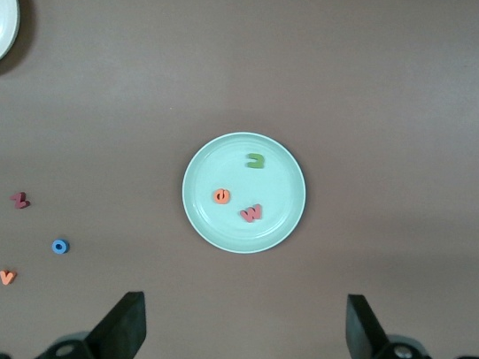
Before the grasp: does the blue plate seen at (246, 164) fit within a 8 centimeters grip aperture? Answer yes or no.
no
